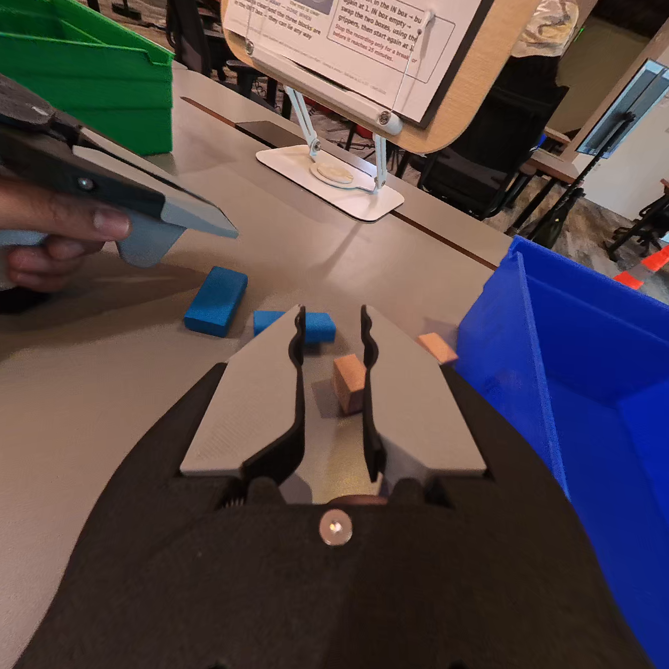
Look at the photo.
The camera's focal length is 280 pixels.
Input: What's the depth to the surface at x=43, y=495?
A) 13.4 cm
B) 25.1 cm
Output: A)
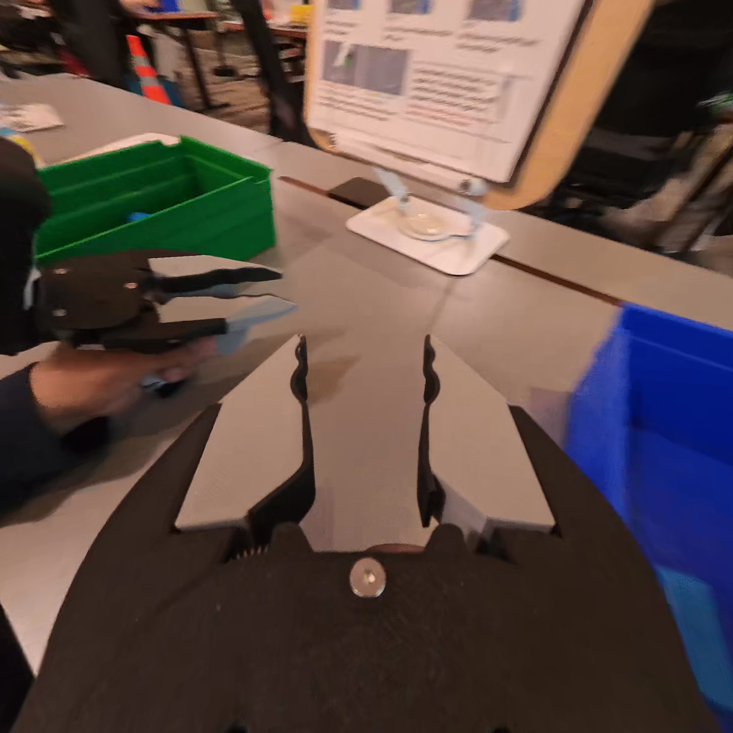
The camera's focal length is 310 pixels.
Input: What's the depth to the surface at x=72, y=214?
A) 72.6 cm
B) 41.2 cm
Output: B)
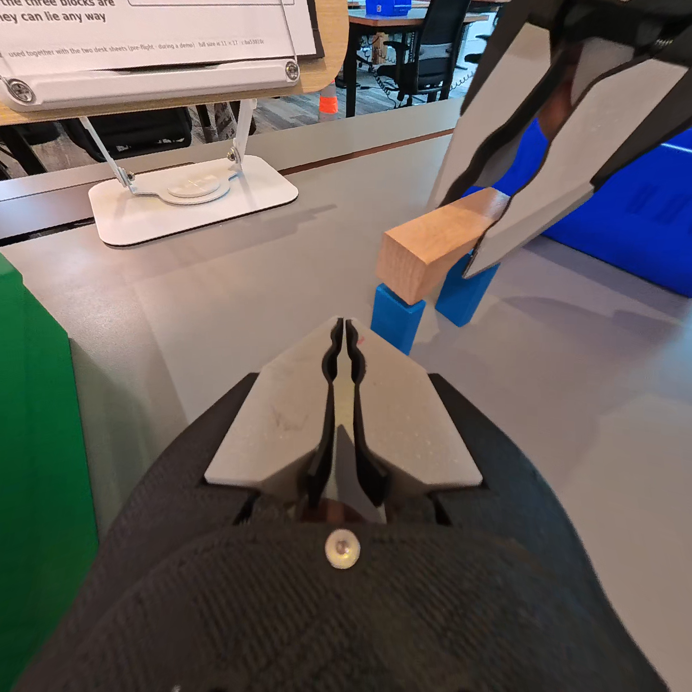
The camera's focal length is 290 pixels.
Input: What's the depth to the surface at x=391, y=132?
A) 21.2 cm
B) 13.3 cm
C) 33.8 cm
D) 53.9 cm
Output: D)
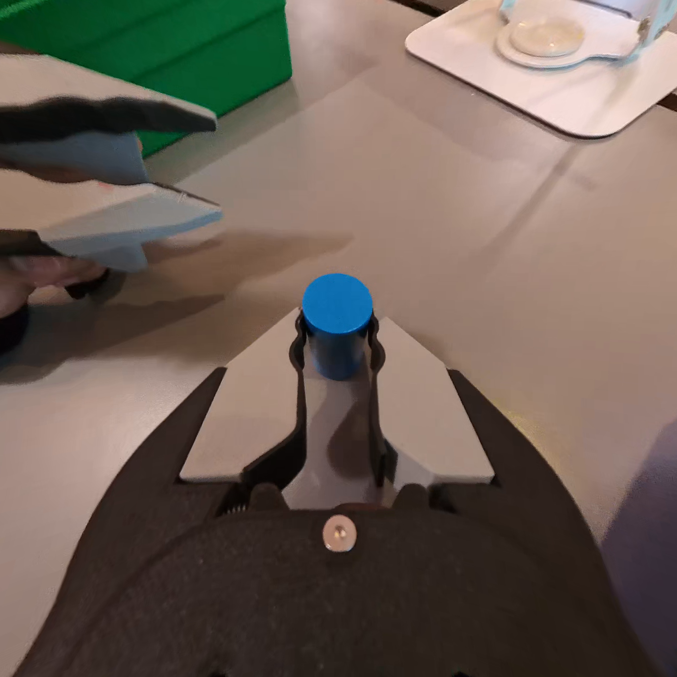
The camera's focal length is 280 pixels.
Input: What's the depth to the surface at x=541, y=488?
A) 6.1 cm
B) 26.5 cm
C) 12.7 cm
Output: A)
